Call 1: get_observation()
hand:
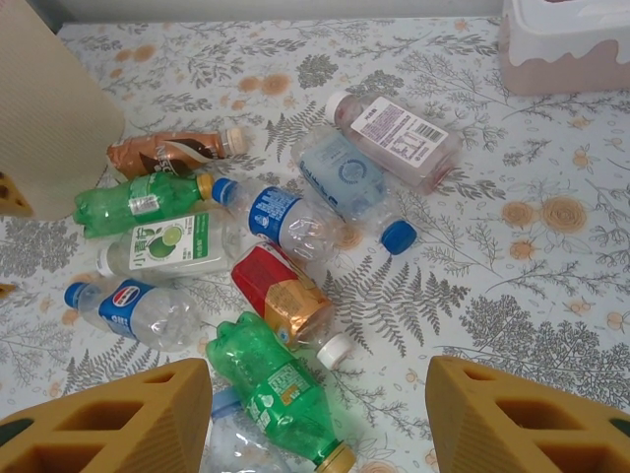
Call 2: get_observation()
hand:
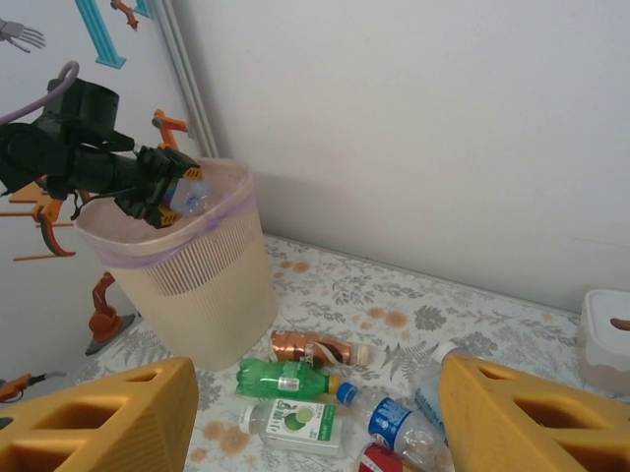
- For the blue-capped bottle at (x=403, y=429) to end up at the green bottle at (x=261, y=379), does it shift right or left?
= left
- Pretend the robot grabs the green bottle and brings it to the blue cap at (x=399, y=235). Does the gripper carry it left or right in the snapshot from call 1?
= right
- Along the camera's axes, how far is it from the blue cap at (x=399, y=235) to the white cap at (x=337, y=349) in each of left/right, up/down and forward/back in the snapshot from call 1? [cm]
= left by 5.9, down by 9.8 and back by 2.8
